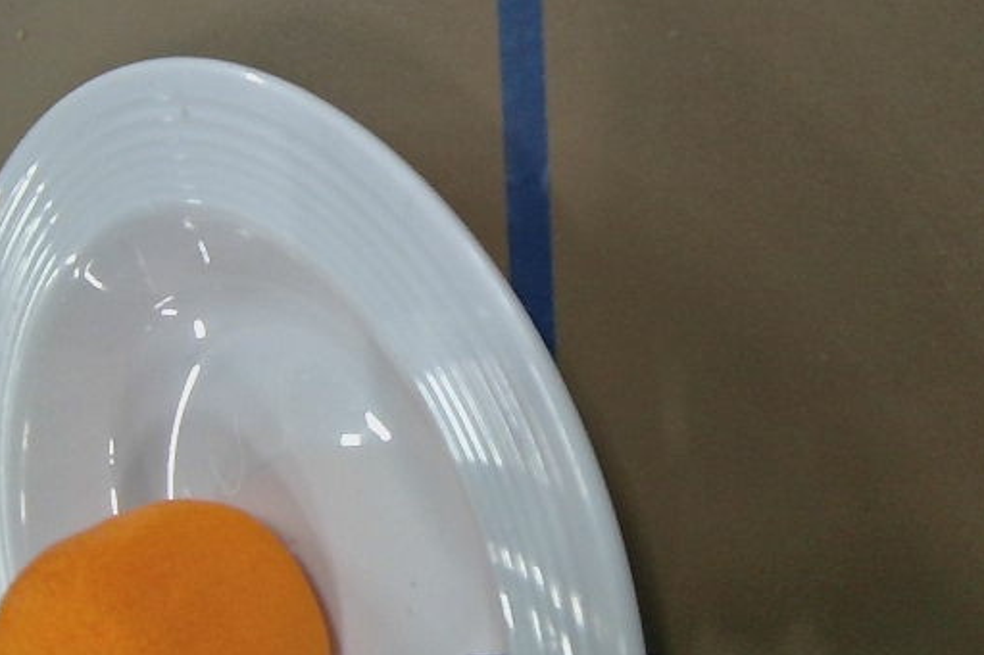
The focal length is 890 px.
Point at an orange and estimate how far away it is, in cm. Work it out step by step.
Location: (181, 594)
Edges: (6, 594), (314, 594)
Apparent span = 314 - 6 = 308 px
Actual span ~ 5.9 cm
Depth = focal length * actual span / apparent span = 890 * 5.9 / 308 = 17.0 cm
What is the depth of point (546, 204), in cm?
16.6
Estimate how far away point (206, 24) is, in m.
0.223
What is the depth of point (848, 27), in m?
0.133
